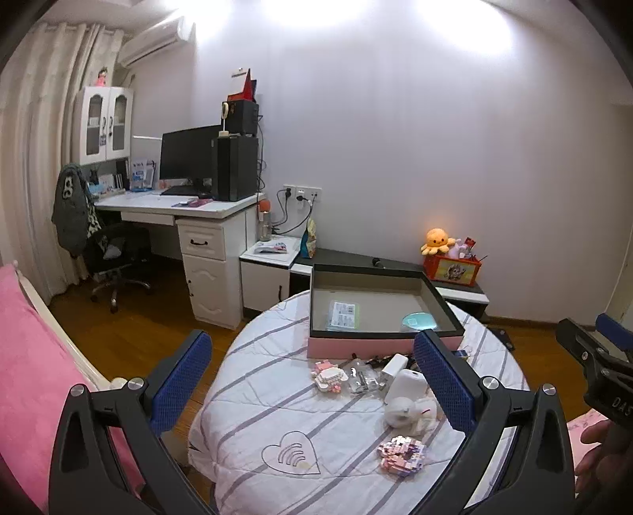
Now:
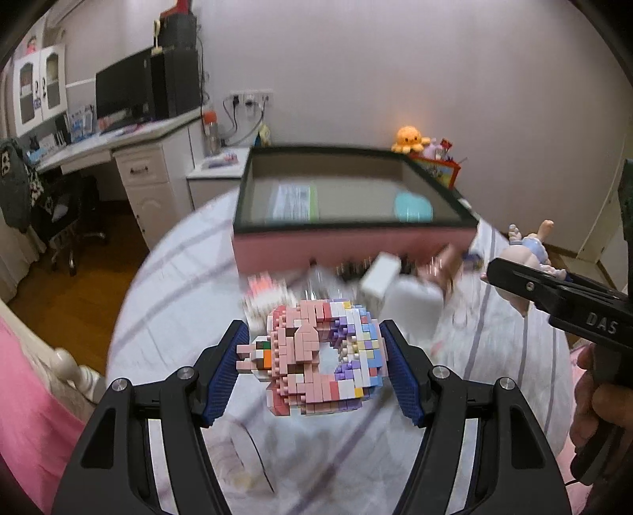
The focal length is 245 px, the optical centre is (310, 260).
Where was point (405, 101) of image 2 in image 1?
[435, 203]
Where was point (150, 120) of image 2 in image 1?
[212, 198]
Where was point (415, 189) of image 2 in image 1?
[428, 302]
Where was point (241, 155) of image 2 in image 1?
[289, 246]
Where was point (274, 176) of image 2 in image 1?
[330, 287]
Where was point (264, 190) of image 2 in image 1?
[322, 299]
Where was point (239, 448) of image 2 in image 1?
[304, 450]
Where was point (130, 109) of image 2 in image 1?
[191, 179]
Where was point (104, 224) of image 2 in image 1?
[150, 276]
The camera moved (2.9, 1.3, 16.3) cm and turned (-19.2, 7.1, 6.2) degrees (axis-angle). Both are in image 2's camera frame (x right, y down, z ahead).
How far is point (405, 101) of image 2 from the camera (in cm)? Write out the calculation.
In image 1: (435, 203)
Lens distortion: too large to triangulate
Depth by eye ≈ 106.4 cm
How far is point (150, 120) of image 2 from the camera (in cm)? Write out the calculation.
In image 1: (212, 198)
Lens distortion: too large to triangulate
Depth by eye ≈ 88.6 cm
